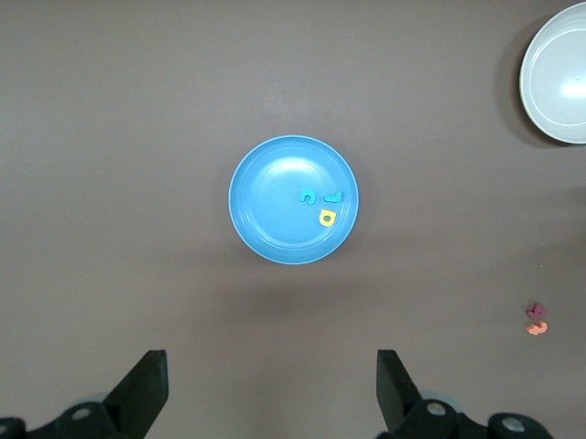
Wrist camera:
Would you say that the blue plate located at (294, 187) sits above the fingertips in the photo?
Yes.
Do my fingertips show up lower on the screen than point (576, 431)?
No.
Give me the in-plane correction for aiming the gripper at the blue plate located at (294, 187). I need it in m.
0.007 m right; 0.083 m up.
